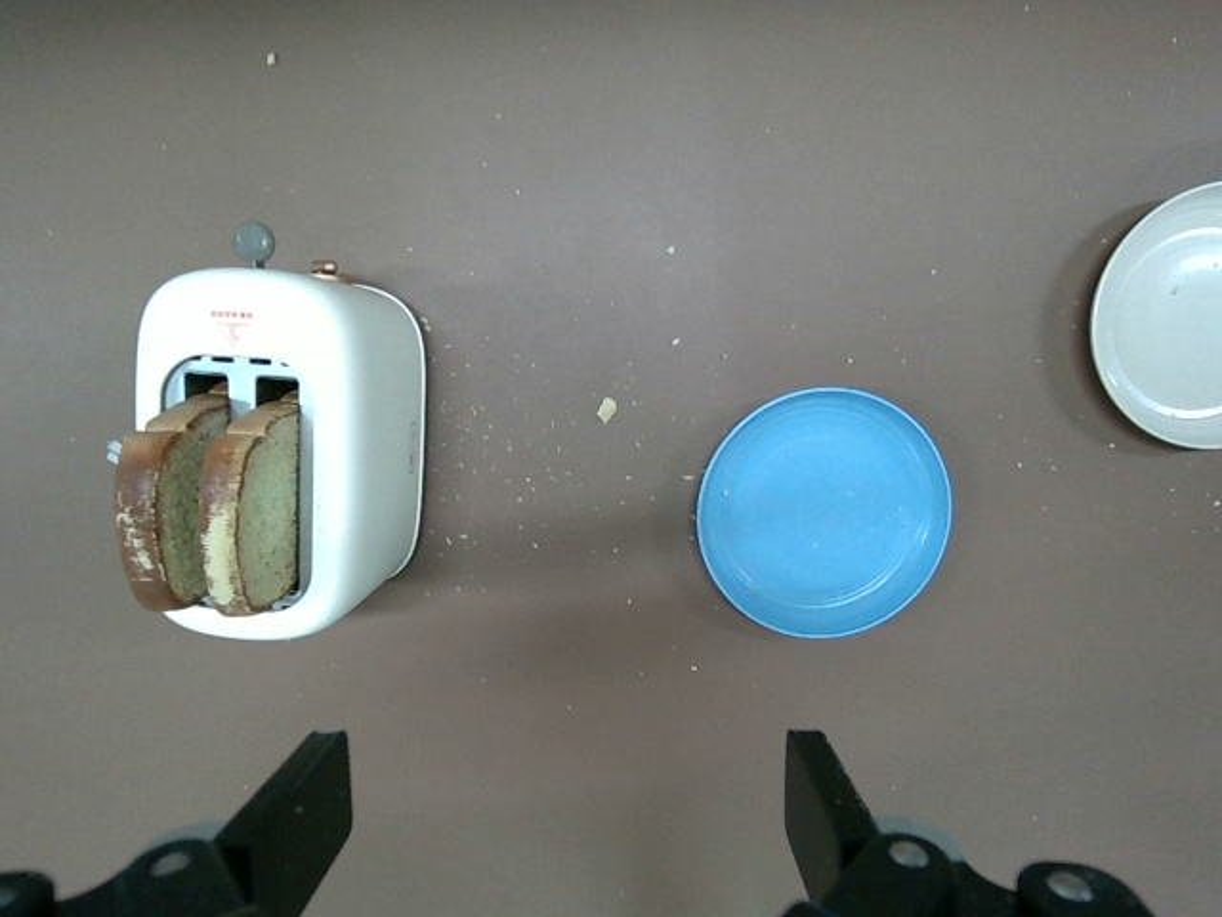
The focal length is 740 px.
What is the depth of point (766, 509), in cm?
59.0
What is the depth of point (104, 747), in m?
0.625
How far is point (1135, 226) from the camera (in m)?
0.559
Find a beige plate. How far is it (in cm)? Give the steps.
Position in the image: (1148, 323)
Opposite edges: (1155, 209), (1155, 436)
Size in the image = 436 - 209 = 227 px
True size: about 16.7 cm
Depth = focal length * true size / size in the image = 740 * 16.7 / 227 = 54.4 cm
